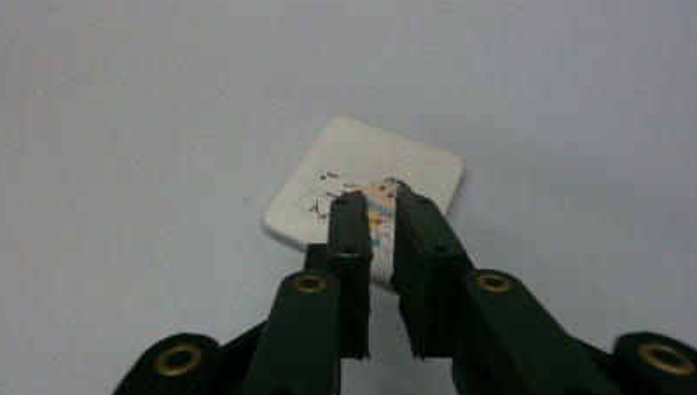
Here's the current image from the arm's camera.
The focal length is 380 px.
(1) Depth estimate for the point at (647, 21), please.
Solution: 0.200 m.
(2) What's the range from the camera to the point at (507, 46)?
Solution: 0.192 m.
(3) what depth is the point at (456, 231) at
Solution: 0.138 m.
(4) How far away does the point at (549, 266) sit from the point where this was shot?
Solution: 0.130 m.
